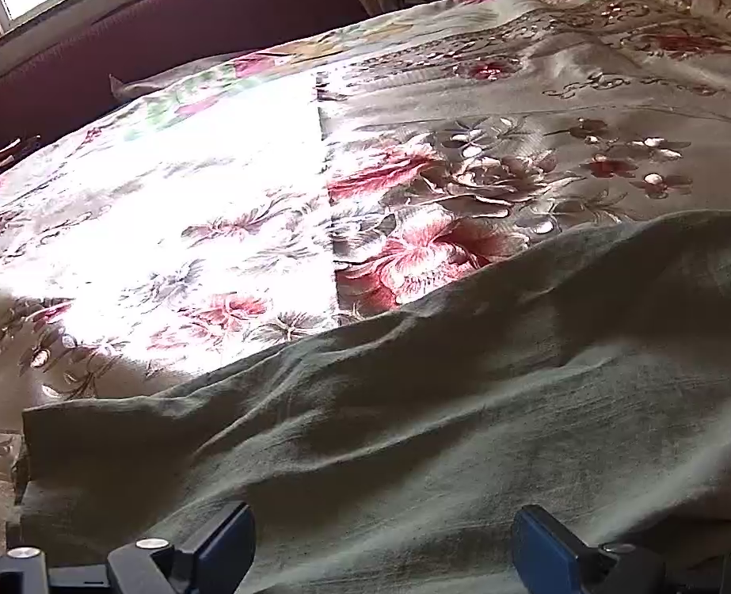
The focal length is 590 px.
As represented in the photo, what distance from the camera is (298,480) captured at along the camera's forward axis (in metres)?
0.18

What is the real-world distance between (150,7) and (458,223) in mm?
2090

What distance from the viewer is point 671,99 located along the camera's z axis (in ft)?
1.59

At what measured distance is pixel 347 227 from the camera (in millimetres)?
397

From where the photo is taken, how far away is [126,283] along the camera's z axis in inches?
16.67

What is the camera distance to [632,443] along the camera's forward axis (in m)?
0.18

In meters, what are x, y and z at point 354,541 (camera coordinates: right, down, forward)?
(-0.004, 0.071, 0.164)

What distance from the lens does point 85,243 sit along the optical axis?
541mm

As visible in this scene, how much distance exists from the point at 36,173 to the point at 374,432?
1111mm

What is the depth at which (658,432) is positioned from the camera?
177mm

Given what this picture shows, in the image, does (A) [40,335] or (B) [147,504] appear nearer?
(B) [147,504]

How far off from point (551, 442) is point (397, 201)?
10.29 inches

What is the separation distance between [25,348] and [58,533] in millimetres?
229

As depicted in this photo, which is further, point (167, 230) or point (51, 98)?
point (51, 98)

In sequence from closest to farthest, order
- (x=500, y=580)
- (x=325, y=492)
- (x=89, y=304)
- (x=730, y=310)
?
(x=500, y=580), (x=325, y=492), (x=730, y=310), (x=89, y=304)

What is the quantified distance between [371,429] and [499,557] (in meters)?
0.07

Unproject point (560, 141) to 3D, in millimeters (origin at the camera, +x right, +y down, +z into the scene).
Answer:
(152, -126, 441)

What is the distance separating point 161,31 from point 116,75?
0.23m

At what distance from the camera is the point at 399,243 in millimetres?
363

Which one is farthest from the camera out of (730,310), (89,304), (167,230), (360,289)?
(167,230)

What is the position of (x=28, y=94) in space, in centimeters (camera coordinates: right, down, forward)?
(-129.6, -82.6, 193.9)

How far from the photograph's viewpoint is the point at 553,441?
183mm
